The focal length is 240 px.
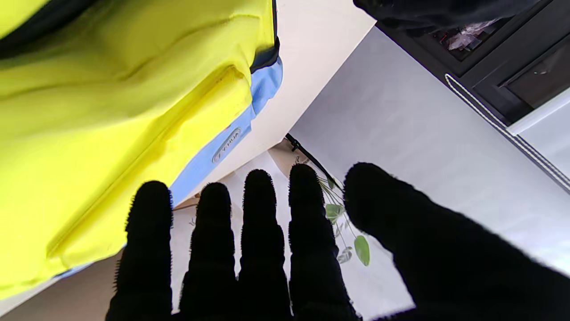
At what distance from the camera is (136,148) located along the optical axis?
0.195 m

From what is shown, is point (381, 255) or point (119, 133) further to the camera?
point (381, 255)

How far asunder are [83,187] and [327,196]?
860mm

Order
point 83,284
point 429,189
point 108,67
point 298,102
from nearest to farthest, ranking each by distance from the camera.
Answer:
1. point 108,67
2. point 83,284
3. point 298,102
4. point 429,189

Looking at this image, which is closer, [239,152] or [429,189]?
[239,152]

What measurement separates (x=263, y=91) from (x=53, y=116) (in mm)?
230

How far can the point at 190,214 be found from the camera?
2.127 ft

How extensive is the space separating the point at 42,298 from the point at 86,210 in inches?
14.74

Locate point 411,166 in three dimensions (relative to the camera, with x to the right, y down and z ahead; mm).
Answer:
(522, 23, 927)

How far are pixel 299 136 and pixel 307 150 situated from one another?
0.086 m

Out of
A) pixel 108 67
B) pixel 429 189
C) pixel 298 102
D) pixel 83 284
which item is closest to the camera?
pixel 108 67

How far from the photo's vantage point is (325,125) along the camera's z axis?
104.5 centimetres

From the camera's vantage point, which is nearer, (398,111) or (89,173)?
(89,173)

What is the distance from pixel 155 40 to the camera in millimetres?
142

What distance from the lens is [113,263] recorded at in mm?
485

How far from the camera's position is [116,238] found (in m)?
0.234

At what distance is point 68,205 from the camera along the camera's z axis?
0.585 feet

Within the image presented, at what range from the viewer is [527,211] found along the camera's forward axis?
79.4cm

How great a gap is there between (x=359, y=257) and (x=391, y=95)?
1.972 ft

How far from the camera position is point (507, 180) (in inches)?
31.64

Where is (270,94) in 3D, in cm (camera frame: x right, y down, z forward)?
(-0.5, -9.0, 33.7)

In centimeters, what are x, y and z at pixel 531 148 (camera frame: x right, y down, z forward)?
(78.7, -3.6, 73.2)

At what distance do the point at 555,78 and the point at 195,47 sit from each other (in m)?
1.067
